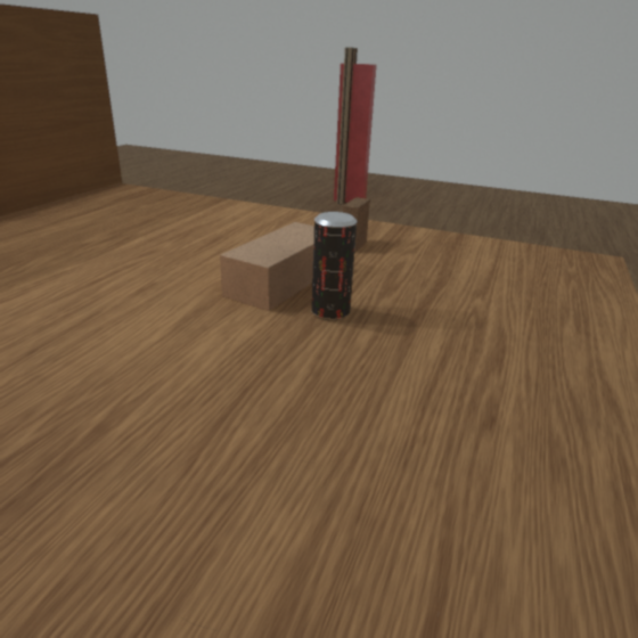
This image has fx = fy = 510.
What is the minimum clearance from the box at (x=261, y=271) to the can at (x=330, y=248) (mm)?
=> 46
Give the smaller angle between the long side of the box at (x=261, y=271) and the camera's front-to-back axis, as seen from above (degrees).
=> 29
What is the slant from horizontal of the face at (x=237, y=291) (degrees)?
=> 90
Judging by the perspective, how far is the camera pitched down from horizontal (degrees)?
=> 28
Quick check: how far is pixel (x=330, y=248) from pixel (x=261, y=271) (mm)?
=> 105
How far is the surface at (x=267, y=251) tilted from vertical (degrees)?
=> 90
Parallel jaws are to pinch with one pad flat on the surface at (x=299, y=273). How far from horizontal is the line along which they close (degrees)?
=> 0
